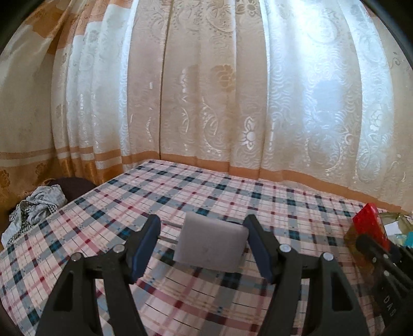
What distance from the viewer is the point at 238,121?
14.22 inches

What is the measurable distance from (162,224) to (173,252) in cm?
6.2

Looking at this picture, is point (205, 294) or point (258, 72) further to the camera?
point (258, 72)

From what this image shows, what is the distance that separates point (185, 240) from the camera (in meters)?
0.099

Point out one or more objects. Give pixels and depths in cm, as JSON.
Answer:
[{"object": "grey-white block", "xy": [210, 244], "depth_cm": 9.8}]

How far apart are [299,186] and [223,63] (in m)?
0.378

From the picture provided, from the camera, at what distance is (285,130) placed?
0.332 m

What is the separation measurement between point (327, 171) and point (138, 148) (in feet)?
1.918

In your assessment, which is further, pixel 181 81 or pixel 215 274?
pixel 181 81

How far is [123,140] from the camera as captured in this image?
1.586 feet

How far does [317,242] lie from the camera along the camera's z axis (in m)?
0.198

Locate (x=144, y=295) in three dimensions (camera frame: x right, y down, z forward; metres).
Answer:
(-0.063, 0.130, 0.129)

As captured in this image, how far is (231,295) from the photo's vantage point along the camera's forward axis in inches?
5.39

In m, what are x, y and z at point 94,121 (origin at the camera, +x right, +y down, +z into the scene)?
(-0.406, -0.211, 0.470)

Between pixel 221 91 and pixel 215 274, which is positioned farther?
pixel 221 91

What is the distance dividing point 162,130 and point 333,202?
20.99 inches

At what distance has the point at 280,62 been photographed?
25.1 cm

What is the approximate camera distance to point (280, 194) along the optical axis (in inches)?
13.60
